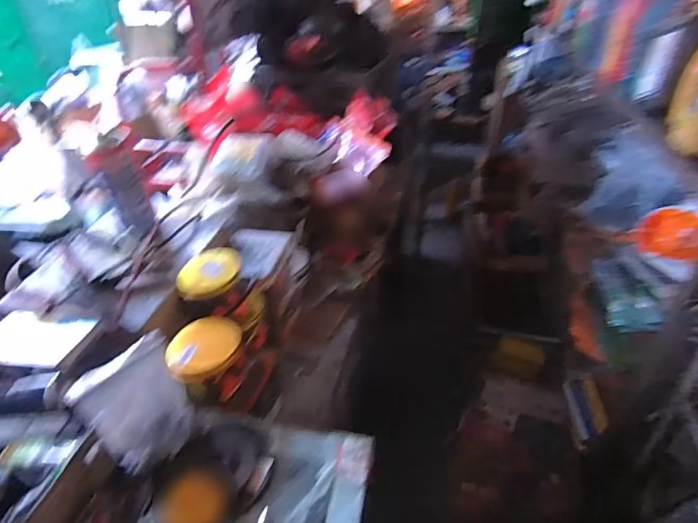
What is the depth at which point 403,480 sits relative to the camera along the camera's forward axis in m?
1.472

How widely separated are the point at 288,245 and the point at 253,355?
0.205 metres

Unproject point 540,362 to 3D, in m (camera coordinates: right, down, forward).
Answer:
(0.559, 0.296, 1.329)

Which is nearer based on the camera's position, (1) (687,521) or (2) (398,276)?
(1) (687,521)

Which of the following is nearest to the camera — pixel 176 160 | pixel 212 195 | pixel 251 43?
pixel 212 195

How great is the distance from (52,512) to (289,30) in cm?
109.4

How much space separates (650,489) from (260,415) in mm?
859

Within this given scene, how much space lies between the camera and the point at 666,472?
0.930 meters

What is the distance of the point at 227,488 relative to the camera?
42.7 cm

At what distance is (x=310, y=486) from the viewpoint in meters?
0.443

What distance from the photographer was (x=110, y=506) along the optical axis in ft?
1.334

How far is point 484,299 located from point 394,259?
0.436 m

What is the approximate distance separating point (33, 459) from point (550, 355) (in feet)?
4.279

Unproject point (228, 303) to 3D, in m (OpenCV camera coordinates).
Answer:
(-0.166, 0.057, 0.590)

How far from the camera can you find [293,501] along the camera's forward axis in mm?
432

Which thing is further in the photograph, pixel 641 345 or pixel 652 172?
pixel 652 172

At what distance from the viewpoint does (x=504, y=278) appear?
166.0 centimetres

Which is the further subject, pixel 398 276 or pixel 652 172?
pixel 398 276

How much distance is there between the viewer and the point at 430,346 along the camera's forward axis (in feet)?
4.985

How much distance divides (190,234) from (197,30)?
1.986 feet

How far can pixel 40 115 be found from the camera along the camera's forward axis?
2.156 m

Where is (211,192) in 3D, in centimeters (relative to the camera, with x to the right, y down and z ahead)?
(-28.1, -14.0, 87.5)

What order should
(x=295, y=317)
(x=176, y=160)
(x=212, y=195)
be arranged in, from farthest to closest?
(x=176, y=160) > (x=212, y=195) > (x=295, y=317)
